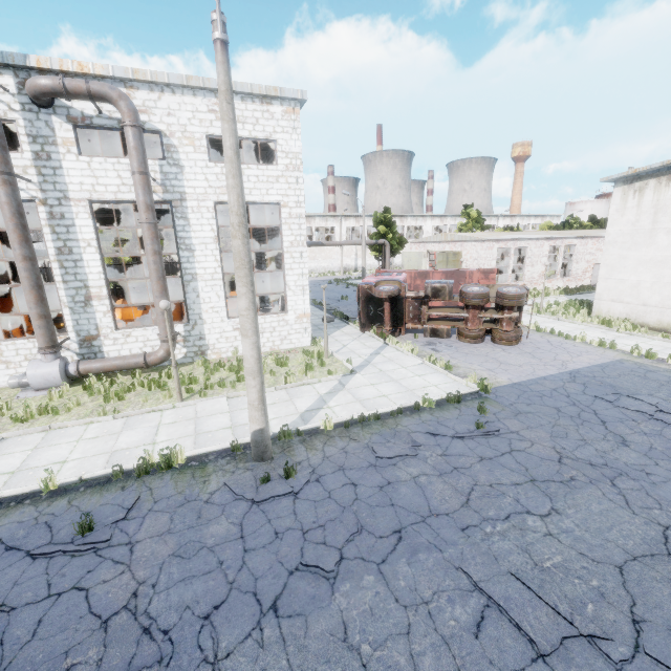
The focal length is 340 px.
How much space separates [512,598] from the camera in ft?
15.8

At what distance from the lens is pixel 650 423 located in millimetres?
9227

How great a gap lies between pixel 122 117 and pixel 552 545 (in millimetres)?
16750

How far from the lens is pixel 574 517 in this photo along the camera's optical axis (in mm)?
6203

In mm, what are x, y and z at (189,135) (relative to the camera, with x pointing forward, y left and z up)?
(13375, 5831, 7962)

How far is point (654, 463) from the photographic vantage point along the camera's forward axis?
24.9ft

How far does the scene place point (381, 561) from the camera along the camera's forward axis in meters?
5.46

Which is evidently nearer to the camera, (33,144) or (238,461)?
(238,461)

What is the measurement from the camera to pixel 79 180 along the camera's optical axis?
12.5m

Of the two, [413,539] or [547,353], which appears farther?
[547,353]

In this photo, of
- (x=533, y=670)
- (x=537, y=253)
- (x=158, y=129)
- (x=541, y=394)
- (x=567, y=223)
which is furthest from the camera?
(x=567, y=223)

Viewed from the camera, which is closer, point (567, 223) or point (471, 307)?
point (471, 307)

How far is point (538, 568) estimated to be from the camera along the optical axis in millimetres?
5223

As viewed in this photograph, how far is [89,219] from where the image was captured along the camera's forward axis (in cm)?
1286

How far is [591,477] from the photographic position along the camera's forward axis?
721cm

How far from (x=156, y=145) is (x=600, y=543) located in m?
27.7

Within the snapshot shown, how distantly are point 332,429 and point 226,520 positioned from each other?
12.2 feet

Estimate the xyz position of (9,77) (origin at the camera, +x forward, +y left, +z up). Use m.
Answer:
(11.20, 10.87, 8.63)

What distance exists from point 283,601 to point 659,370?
15463 millimetres

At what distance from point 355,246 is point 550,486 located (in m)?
56.6

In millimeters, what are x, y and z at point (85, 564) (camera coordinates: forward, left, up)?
(5578, 4157, -3809)

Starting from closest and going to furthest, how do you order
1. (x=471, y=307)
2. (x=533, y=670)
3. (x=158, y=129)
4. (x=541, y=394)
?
(x=533, y=670)
(x=541, y=394)
(x=158, y=129)
(x=471, y=307)

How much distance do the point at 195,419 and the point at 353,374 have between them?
5.82m
